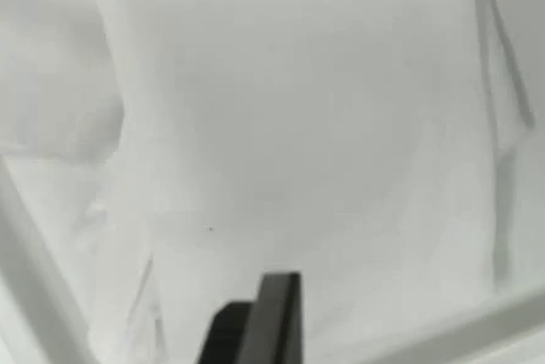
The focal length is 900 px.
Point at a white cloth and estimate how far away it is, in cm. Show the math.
Pixel: (299, 5)
Edge pixels: (118, 163), (503, 68)
Apparent span = √((503 − 118)² + (163 − 68)²) = 397 px
Physical span ≈ 15.4 cm
Depth = focal length × physical span ÷ apparent span = 900 × 15.4 ÷ 397 = 34.9 cm
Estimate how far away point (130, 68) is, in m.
0.319
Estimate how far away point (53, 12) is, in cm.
32.0
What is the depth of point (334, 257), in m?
0.361
